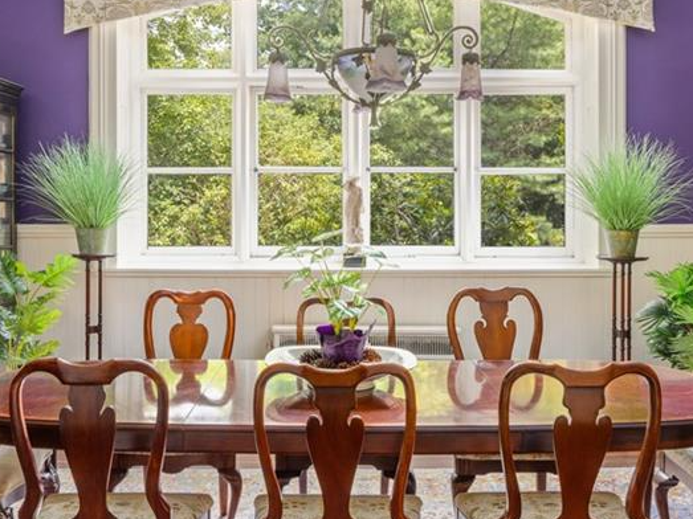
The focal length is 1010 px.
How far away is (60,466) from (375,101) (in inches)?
98.8

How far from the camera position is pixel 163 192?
19.4ft

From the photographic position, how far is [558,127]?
19.2ft

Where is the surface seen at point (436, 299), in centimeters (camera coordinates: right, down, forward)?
(50, 23, 562)

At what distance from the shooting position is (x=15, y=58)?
571 centimetres

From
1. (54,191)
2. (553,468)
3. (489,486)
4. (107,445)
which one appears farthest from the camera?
(54,191)

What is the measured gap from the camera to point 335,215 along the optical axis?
590cm

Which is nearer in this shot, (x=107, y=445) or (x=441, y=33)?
(x=107, y=445)

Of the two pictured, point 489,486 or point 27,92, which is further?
point 27,92

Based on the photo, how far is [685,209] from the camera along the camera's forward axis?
565 cm

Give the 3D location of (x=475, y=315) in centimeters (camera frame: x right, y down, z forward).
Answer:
(71, 31, 560)

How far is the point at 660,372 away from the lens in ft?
10.8

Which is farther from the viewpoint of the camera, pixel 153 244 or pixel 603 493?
pixel 153 244

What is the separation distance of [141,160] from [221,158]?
465 mm

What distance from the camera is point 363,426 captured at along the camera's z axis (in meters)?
2.34

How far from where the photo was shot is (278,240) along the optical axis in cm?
589

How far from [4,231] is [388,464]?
3.33 m

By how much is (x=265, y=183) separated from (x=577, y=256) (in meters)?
1.85

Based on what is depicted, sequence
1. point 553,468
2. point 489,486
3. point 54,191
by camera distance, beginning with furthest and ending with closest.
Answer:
point 54,191, point 489,486, point 553,468

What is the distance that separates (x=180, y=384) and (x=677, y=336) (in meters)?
2.79

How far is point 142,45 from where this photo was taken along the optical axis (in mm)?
5890

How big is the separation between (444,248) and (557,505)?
3.29 metres

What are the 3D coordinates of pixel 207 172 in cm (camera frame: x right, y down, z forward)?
(-80, -50, 589)
